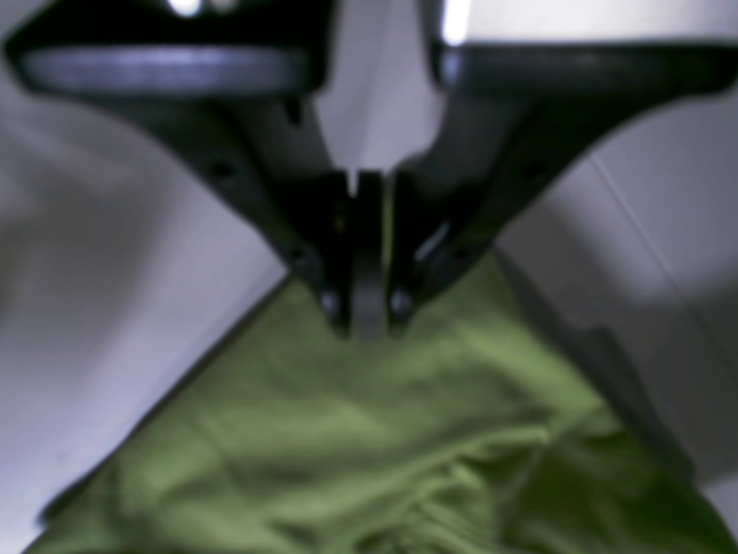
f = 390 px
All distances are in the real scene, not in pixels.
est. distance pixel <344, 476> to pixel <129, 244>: 0.127 m
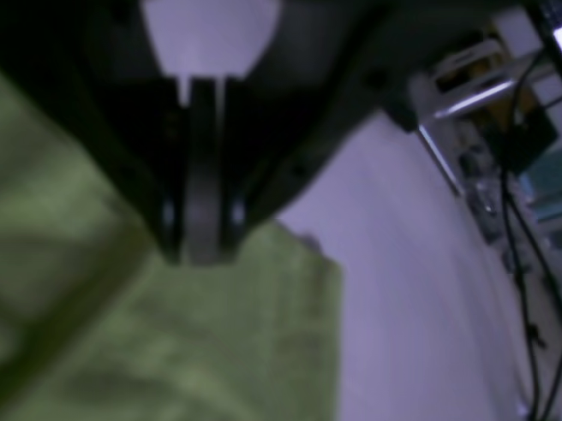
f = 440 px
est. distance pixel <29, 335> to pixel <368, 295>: 0.256 m
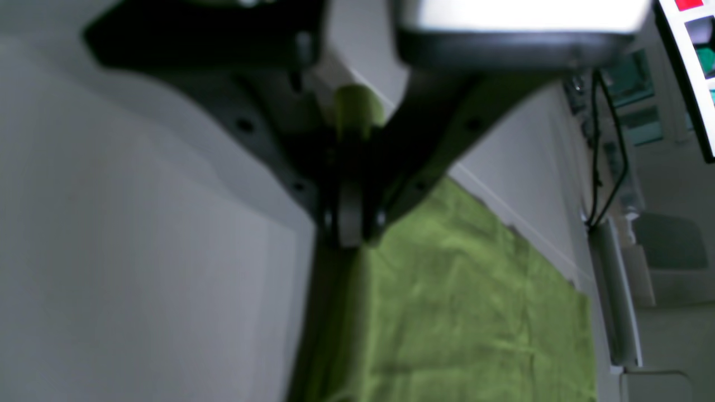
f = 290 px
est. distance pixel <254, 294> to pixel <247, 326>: 0.008 m
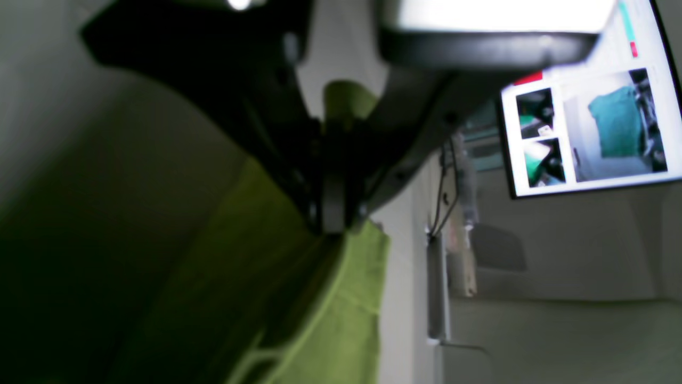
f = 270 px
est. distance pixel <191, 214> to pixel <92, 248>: 0.042 m
